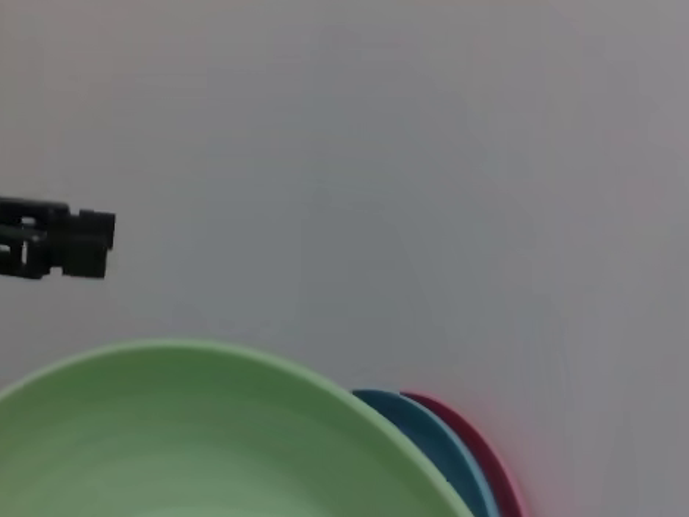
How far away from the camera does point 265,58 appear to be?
26.08 inches

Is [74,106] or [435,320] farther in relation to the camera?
[74,106]

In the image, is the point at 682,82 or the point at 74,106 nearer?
the point at 682,82

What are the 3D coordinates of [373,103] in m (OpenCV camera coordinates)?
(0.019, -0.102, 0.591)

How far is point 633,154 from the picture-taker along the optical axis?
465 mm

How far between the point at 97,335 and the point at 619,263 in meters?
0.481

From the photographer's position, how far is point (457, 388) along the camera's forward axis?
0.537 meters

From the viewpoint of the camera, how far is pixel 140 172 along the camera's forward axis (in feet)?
2.482

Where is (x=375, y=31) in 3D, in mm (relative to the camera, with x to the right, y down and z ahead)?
(20, -148, 592)

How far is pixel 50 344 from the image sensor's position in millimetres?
819

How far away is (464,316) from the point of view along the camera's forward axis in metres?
0.534

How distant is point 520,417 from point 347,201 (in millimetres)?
190

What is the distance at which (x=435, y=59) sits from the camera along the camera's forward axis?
1.829 feet

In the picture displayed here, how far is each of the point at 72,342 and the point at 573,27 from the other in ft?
1.707

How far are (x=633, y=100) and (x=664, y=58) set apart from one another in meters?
0.024

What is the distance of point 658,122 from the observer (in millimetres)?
457

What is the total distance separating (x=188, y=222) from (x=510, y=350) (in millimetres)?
311

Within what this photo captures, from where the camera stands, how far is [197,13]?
713mm

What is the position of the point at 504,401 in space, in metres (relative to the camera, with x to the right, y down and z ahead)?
(0.092, 0.082, 0.512)

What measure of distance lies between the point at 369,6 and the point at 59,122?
0.379 metres
